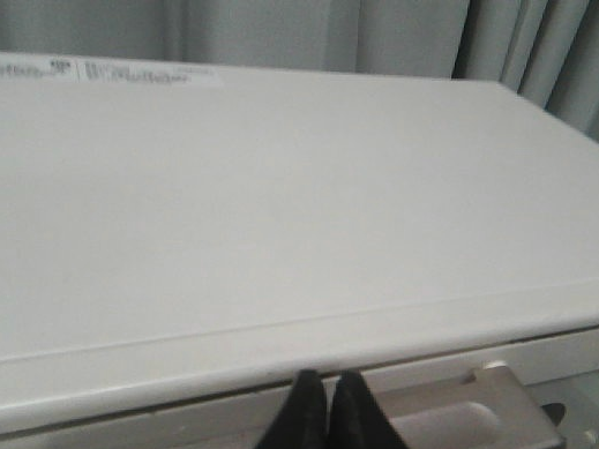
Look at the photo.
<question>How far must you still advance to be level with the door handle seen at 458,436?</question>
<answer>14 mm</answer>
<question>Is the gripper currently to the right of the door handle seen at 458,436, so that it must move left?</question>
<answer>No</answer>
